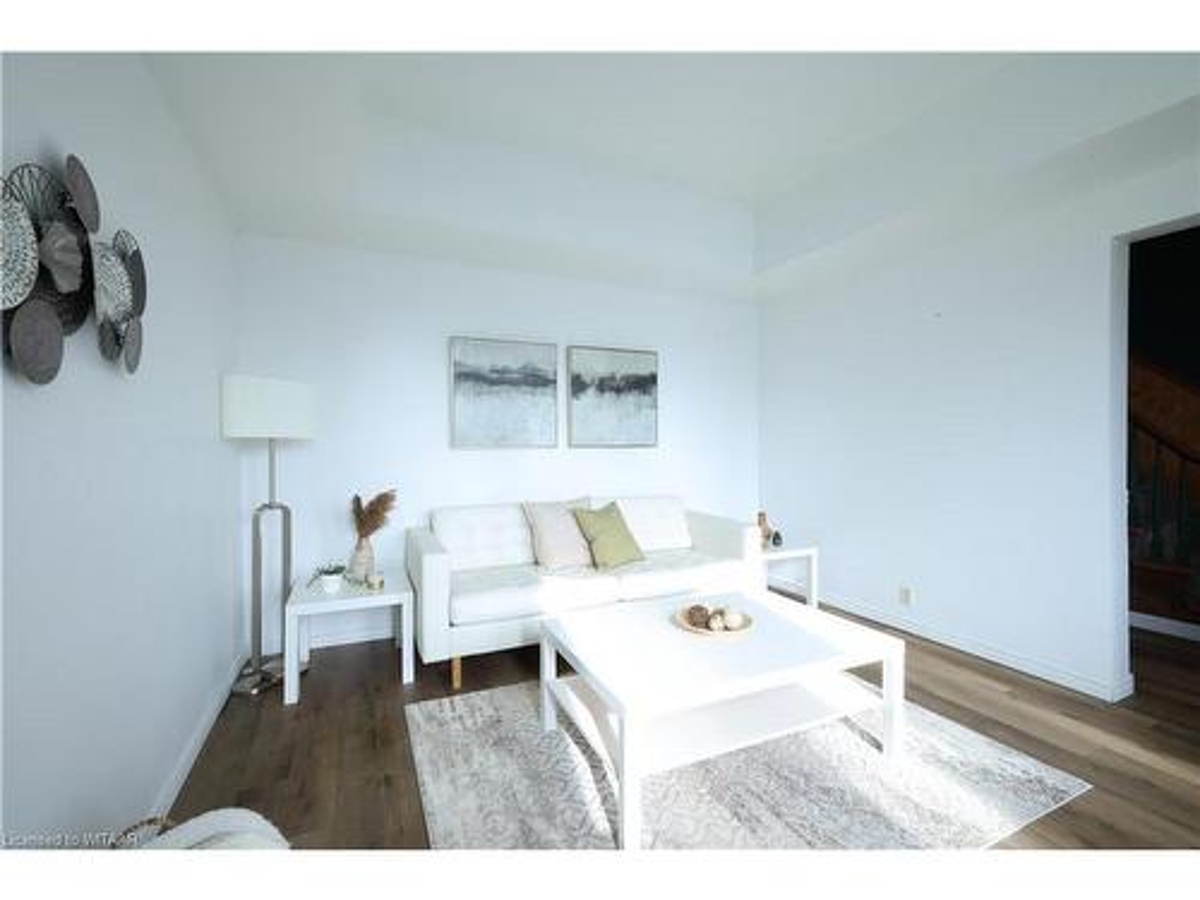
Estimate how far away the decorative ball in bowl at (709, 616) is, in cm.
193.0
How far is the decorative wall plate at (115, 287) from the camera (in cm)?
122.2
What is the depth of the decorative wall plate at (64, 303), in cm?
109.2
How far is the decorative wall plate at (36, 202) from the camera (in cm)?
100.4
